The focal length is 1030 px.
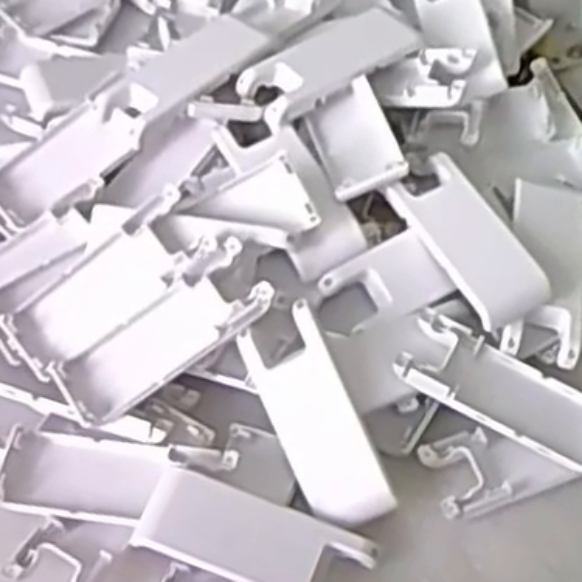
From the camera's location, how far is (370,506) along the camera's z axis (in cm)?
45.4

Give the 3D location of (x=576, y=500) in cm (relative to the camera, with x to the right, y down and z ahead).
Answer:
(12.9, 9.5, 45.1)

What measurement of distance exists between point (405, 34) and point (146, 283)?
205 millimetres

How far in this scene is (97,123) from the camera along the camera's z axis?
22.02 inches

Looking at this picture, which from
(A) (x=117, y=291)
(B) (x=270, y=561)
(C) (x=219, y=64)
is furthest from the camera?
(C) (x=219, y=64)

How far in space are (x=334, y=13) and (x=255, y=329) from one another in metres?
0.222

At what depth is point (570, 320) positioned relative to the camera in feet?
1.603

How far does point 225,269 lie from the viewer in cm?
49.0

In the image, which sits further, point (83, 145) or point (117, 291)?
point (83, 145)

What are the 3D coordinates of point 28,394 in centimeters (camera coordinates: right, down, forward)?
(-12.3, 5.0, 49.8)

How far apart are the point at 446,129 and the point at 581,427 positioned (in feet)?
0.628

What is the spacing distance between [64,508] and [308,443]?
11.3 centimetres

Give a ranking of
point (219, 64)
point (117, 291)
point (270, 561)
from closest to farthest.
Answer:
point (270, 561)
point (117, 291)
point (219, 64)

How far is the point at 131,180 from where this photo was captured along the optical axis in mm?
576

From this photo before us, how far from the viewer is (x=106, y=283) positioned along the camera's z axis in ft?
1.655

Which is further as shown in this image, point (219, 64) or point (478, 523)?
point (219, 64)

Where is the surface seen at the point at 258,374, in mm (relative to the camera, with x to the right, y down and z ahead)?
(-14, 39, 473)

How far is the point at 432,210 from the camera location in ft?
1.672

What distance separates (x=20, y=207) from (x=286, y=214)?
15.0cm

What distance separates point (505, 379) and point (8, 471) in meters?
0.232

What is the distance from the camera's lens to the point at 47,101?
60.3 centimetres

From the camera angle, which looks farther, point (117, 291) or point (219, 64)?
point (219, 64)

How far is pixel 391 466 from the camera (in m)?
0.473
